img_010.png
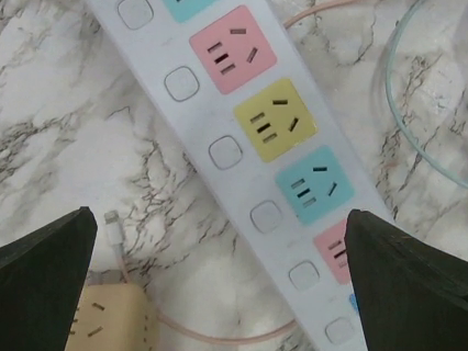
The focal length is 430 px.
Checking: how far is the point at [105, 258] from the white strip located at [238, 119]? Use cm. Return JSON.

{"estimate_cm": 13.4}

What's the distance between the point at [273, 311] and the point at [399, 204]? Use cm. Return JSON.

{"estimate_cm": 10.8}

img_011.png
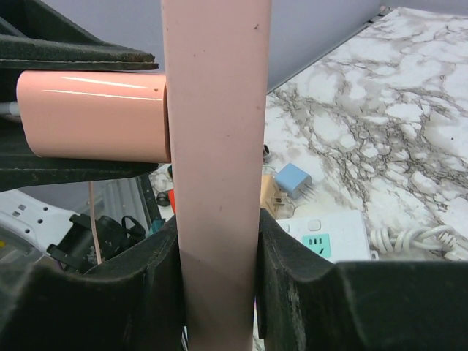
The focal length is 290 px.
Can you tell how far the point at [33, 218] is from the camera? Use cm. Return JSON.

{"estimate_cm": 37.6}

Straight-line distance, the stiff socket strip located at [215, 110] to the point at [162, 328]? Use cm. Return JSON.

{"estimate_cm": 6.4}

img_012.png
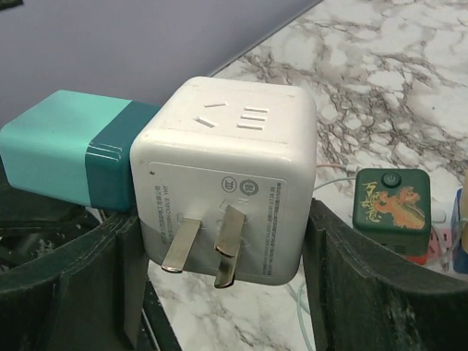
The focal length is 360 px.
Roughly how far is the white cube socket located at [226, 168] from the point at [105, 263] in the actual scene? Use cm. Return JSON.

{"estimate_cm": 4.1}

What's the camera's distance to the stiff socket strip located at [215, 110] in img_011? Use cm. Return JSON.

{"estimate_cm": 7.7}

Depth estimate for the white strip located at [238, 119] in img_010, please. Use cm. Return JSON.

{"estimate_cm": 22.4}

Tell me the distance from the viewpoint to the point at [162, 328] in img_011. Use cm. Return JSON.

{"estimate_cm": 8.2}

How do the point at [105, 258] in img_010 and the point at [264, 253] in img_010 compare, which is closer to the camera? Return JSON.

{"estimate": "point at [264, 253] in img_010"}

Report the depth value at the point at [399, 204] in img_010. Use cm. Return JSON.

{"estimate_cm": 27.8}

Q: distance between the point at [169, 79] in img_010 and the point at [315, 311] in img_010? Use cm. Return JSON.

{"estimate_cm": 15.3}

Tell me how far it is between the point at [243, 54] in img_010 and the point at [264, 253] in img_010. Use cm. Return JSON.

{"estimate_cm": 10.8}

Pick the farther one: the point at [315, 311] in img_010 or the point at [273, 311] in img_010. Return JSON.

{"estimate": "point at [273, 311] in img_010"}

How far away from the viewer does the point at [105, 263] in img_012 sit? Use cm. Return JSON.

{"estimate_cm": 9.8}

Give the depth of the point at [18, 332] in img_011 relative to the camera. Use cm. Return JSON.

{"estimate_cm": 3.4}

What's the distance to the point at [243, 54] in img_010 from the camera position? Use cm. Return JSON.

{"estimate_cm": 21.8}

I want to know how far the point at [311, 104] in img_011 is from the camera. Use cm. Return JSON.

{"estimate_cm": 57.8}

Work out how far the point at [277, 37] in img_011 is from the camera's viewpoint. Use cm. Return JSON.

{"estimate_cm": 65.6}

